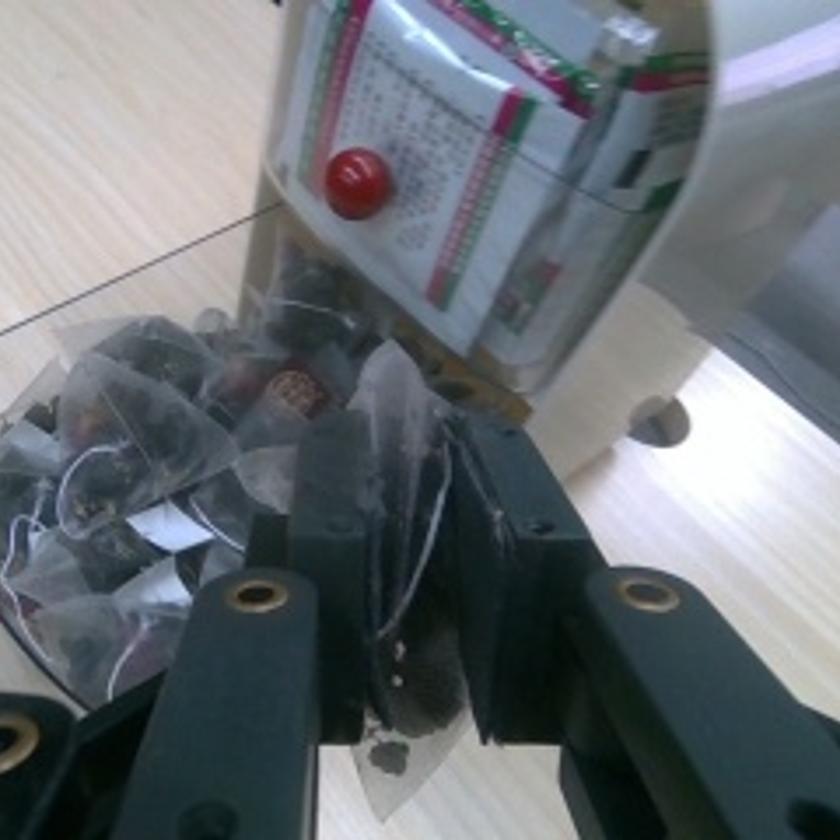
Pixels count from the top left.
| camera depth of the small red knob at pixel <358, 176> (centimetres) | 18 |
